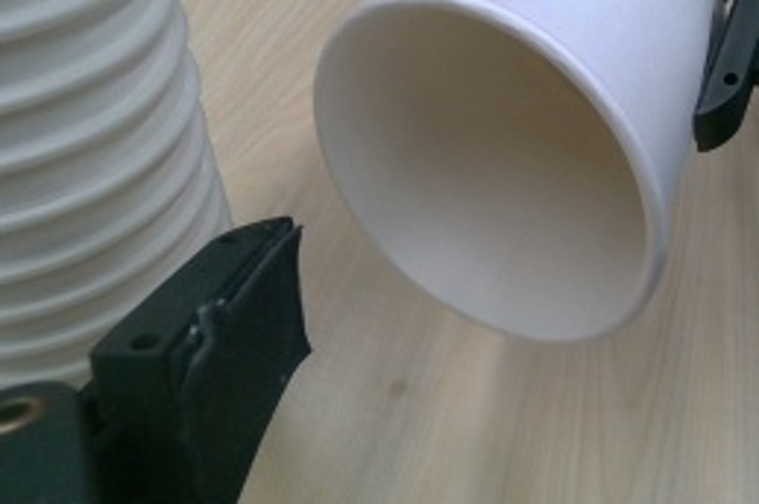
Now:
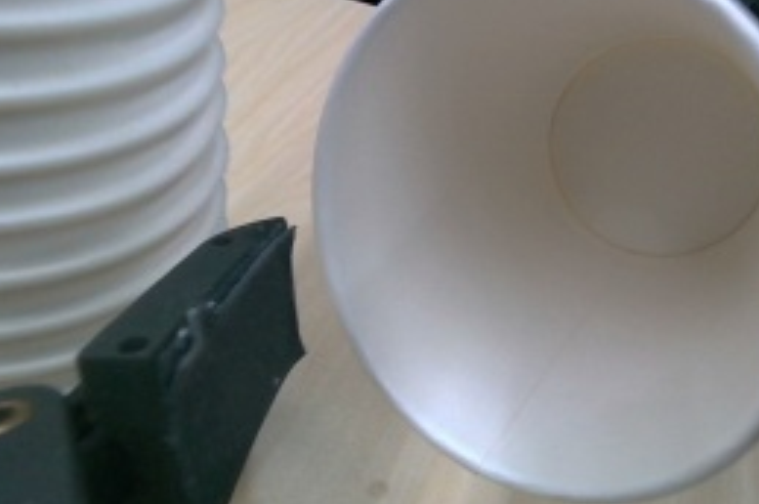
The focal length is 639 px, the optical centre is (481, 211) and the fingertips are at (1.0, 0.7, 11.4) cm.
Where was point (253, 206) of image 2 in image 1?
[243, 137]
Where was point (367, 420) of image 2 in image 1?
[382, 327]
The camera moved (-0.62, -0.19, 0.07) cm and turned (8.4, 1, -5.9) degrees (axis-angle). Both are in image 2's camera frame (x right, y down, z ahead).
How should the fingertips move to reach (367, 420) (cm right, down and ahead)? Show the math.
Match in image 1: (382, 327)
Lens distortion: small
Corrected for the turn = (382, 327) rotated by (-8.4, -1, 5.9) degrees = (350, 415)
Disparity in x = 350 − 367 = -17 px
Pixels from centre = 350 − 481 = -131 px
Depth = (focal length × move right − pixels from centre × move ahead) / disparity = (639 × (-0.62) − (-131) × 0.07) / (-17) = (-396.18 − (-9.17)) / (-17) = -387.01 / (-17) = 22.8 cm
Right of the camera = (x − centre x) × depth / focal length = (367 − 481) × 22.8 / 639 = -4.1 cm
Down from the camera = (y − centre y) × depth / focal length = (420 − 211) × 22.8 / 639 = 7.5 cm
Offset = (right, down, depth) − fingertips = (-4.1, 7.5, 22.8) − (1.0, 0.7, 11.4) = (-5.1, 6.8, 11.4) cm
Between the fingers? no
